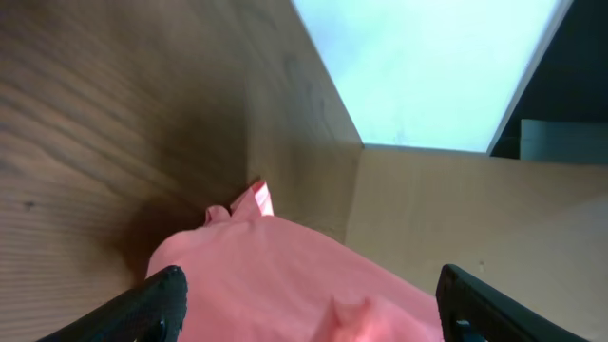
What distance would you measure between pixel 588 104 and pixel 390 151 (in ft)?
1.531

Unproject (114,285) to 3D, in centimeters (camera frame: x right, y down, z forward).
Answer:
(-15.9, 9.4, 25.3)

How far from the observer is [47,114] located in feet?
0.647

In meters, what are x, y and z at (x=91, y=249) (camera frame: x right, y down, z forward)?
(-0.164, 0.059, 0.233)

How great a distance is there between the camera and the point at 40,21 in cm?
18.8

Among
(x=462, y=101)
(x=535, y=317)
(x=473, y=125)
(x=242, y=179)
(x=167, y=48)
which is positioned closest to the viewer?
(x=535, y=317)

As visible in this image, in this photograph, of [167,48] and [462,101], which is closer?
[167,48]

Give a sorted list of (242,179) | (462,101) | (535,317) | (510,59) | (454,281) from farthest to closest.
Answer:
(462,101)
(510,59)
(242,179)
(454,281)
(535,317)

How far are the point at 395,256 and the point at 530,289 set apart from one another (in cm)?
32.0

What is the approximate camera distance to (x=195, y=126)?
317mm

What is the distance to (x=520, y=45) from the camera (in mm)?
477

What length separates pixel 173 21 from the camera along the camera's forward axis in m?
0.277

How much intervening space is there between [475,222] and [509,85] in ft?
1.279

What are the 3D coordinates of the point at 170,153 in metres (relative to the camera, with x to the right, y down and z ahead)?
(-0.129, -0.017, 0.291)

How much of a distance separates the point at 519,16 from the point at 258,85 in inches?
14.83

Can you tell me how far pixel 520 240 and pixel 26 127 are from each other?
94.0cm

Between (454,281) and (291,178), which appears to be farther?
(291,178)

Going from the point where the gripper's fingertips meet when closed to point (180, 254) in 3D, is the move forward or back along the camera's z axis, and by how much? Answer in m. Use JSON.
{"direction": "forward", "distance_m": 0.146}

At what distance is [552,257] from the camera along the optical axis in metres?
0.737

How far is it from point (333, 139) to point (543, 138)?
521 millimetres

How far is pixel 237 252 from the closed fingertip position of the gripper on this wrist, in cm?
17.5

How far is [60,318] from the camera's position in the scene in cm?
21.8

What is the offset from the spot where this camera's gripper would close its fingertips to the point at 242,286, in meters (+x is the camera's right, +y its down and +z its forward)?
(-0.046, 0.050, 0.129)

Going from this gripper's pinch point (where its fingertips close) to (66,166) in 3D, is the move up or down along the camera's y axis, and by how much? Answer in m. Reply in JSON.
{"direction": "up", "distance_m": 0.037}

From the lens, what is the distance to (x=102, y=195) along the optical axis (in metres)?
0.235

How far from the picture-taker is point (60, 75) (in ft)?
0.658

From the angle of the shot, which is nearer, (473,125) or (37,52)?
(37,52)
